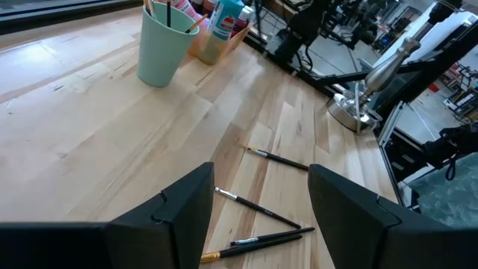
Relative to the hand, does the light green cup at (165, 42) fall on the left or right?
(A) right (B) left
B
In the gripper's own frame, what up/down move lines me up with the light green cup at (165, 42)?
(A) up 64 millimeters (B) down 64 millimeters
A
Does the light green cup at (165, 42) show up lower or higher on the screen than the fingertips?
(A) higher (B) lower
A
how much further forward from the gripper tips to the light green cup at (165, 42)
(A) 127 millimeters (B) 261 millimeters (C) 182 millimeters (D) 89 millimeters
B
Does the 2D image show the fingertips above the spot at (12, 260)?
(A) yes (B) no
A
